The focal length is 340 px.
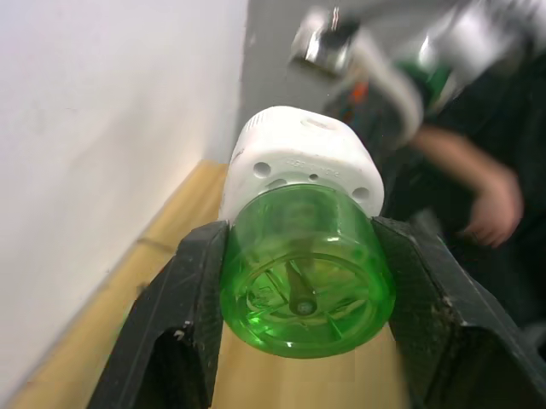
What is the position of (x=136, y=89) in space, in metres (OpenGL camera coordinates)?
(-0.134, 0.110, -0.334)

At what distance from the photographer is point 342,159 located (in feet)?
0.305

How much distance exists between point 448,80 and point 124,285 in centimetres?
33.0

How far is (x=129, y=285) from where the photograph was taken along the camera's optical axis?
340 millimetres

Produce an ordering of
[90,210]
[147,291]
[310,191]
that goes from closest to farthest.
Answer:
[147,291], [310,191], [90,210]

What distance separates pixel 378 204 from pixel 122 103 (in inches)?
11.34

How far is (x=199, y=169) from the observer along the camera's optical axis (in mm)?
538

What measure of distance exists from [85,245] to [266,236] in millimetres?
276

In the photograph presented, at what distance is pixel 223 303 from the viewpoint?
8.2 cm

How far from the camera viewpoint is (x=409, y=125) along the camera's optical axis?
0.190 metres

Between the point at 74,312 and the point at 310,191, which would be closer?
the point at 310,191

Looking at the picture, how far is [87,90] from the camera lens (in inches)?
10.50

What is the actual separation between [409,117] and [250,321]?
0.152 meters

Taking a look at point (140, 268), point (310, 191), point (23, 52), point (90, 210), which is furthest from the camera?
point (140, 268)

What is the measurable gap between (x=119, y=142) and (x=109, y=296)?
14.9cm

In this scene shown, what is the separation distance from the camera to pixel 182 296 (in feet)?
0.204

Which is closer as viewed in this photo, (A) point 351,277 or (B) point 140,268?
(A) point 351,277

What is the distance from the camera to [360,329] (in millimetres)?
85

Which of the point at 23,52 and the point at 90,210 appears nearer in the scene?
the point at 23,52

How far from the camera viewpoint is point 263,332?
0.285ft

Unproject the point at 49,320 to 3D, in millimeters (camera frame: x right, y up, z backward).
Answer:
(-179, -97, -269)

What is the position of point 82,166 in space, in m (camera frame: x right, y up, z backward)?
(-0.155, 0.027, -0.274)

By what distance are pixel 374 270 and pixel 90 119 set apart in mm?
274
